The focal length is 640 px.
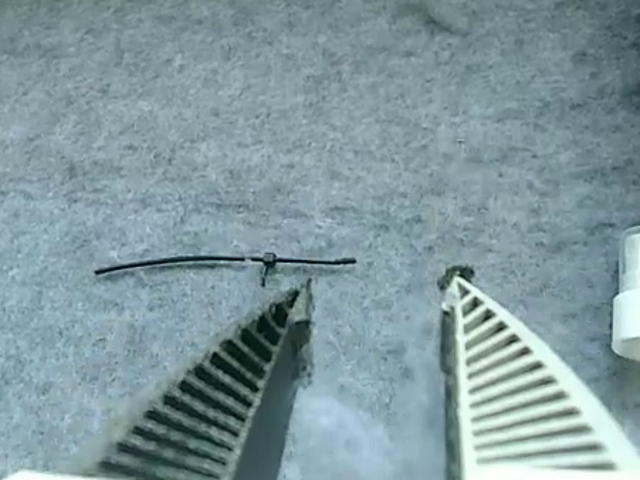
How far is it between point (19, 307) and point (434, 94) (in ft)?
0.66

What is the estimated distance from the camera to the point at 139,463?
0.09 m

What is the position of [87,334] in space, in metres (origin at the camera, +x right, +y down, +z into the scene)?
(-0.094, 0.038, 0.263)

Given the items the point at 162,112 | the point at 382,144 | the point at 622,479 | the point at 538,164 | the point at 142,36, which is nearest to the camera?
the point at 622,479

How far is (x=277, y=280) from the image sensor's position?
0.25 meters

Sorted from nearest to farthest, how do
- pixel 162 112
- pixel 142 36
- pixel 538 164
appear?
pixel 538 164 → pixel 162 112 → pixel 142 36

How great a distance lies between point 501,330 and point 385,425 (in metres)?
0.12

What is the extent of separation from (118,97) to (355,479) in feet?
0.70

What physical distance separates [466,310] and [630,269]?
0.379 feet

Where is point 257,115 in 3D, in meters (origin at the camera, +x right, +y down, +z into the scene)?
(-0.029, -0.057, 0.293)

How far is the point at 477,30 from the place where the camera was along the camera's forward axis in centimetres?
28.6

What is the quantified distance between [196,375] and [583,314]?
0.16 meters

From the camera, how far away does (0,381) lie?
263 mm

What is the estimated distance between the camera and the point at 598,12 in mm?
276

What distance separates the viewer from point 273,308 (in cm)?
13.0

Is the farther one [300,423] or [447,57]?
[447,57]

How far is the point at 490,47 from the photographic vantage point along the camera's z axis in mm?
280

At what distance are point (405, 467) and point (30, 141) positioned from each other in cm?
23.4

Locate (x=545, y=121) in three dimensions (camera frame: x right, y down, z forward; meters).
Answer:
(0.092, -0.048, 0.258)

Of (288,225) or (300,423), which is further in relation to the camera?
(288,225)

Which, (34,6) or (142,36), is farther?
(34,6)

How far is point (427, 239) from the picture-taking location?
0.25 meters

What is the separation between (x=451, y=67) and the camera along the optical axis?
0.28 m
